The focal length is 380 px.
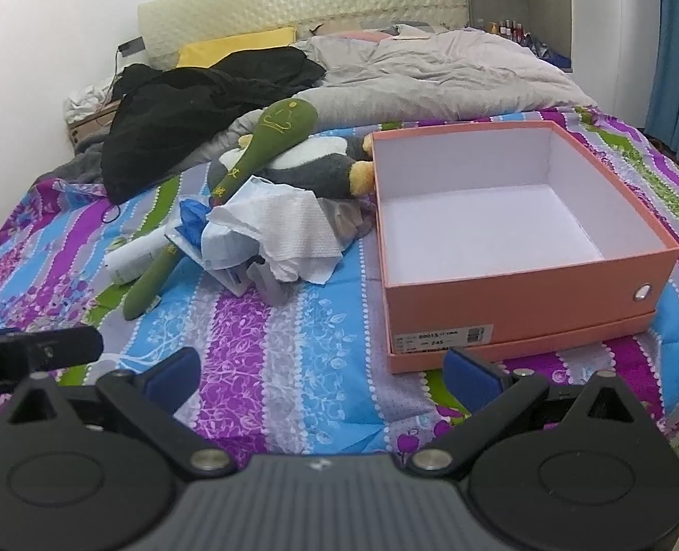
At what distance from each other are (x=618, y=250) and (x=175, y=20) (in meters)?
2.235

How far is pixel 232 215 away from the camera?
0.423 metres

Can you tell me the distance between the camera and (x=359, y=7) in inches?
65.02

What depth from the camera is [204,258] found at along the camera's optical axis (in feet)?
1.556

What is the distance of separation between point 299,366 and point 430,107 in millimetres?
641

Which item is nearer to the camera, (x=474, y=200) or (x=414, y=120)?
(x=474, y=200)

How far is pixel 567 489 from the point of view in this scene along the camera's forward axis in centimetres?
4.5

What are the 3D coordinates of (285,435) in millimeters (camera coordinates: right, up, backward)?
(-50, -151, -333)

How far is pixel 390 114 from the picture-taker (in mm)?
771

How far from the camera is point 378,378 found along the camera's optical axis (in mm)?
363

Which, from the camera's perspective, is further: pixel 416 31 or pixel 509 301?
pixel 416 31

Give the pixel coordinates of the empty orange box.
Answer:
(511, 271)

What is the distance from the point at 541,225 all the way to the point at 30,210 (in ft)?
4.052

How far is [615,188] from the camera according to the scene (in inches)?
14.64

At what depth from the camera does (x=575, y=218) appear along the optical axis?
19.75 inches

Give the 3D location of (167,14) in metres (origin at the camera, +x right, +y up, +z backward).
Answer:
(-0.947, 1.455, -1.582)

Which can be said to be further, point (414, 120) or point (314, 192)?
point (414, 120)

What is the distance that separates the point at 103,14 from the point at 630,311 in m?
2.639
